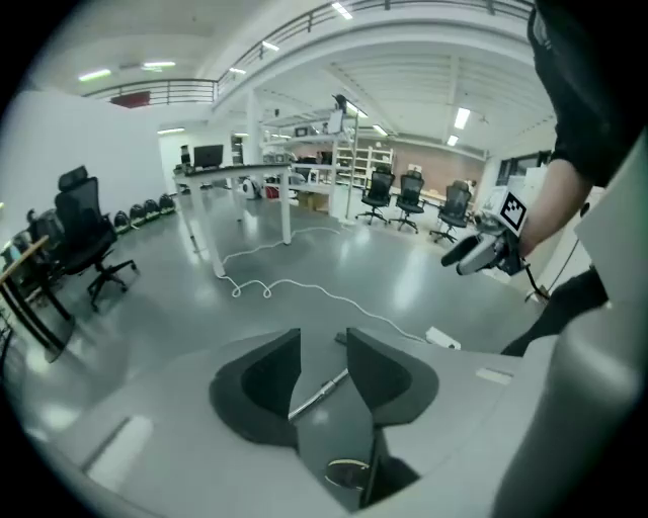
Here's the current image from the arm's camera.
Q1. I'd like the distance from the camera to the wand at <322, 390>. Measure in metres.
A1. I'd say 0.529 m.

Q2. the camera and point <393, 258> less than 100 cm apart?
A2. No.

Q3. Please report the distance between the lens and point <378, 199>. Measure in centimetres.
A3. 297.1 cm.

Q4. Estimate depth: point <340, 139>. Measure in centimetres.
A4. 189.0 cm.

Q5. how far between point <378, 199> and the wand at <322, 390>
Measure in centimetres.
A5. Estimated: 320.7 cm.

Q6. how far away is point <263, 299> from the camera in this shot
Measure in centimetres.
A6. 93.5 cm from the camera.

